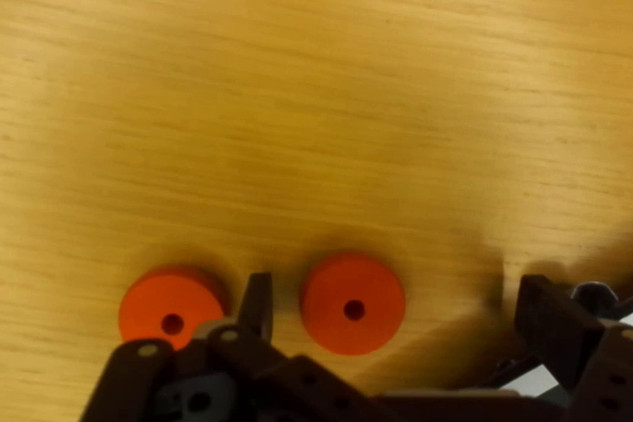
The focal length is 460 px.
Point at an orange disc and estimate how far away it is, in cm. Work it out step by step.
Position in the image: (353, 293)
Endpoints: (300, 303), (405, 303)
Apparent span = 405 - 300 = 105 px
True span: about 3.5 cm
Depth = focal length * true span / apparent span = 460 * 3.5 / 105 = 15.3 cm
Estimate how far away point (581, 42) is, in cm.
15.1
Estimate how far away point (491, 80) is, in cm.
15.2
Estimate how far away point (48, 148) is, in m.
0.15
